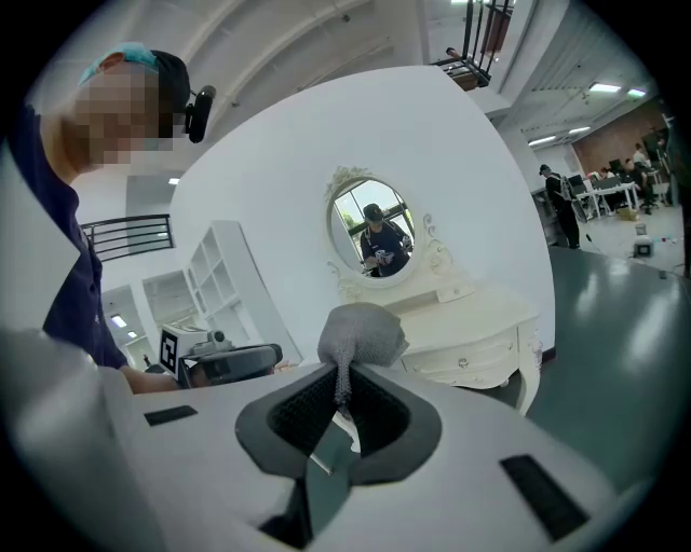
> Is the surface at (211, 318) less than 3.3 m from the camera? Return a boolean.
true
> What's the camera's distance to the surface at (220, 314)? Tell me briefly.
The range from the camera to the surface at (220, 314) is 1352 mm.
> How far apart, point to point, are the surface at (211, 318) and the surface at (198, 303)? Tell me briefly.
Going straight from the surface at (211, 318) to the surface at (198, 303) covers 256 mm.
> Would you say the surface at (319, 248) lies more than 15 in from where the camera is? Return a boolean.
true
